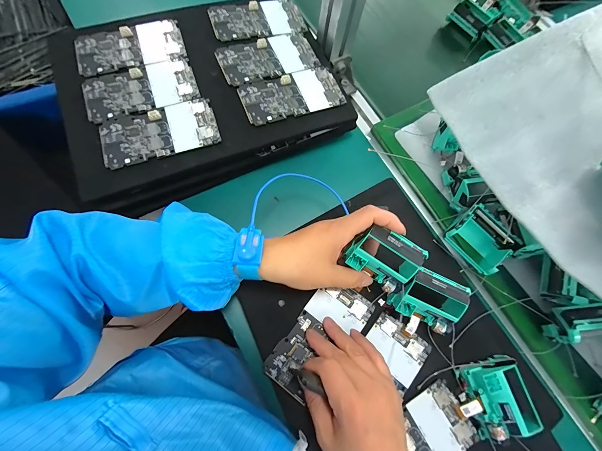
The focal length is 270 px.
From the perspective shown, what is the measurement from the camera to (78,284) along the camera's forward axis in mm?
247

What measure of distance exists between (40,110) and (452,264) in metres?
0.775

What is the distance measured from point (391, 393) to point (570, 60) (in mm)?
448

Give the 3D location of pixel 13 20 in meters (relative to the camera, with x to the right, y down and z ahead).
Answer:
(-0.582, -0.415, 0.552)

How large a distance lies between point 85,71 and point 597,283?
2.048 ft

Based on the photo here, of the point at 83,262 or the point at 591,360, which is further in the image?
the point at 591,360

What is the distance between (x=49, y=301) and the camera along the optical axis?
0.756 feet

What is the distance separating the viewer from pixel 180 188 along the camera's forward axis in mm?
348

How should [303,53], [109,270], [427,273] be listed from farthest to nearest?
[303,53]
[427,273]
[109,270]

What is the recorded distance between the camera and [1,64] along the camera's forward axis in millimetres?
527

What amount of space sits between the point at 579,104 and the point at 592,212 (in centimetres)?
14.0

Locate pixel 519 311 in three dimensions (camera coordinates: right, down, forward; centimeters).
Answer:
(27.6, 10.8, 34.5)

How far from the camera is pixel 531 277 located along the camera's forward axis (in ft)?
1.110

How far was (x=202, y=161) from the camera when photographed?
1.068 feet

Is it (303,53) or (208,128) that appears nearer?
(208,128)

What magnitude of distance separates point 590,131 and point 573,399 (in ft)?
1.068

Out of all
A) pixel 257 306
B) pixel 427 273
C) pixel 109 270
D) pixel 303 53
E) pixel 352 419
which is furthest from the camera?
pixel 303 53

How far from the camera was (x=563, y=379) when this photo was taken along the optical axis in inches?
12.97

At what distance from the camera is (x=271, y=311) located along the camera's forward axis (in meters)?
0.321

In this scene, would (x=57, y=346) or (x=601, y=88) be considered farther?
(x=601, y=88)

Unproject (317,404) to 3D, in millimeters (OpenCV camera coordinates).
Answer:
(16, 167, 255)

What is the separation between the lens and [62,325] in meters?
0.233

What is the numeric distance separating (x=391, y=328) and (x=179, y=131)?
342 millimetres
